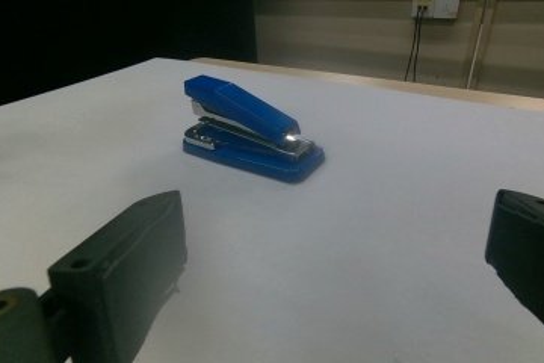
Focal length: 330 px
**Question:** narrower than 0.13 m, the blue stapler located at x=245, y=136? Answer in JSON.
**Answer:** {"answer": true}

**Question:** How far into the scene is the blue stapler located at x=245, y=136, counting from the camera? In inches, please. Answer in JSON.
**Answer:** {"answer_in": 10.9}

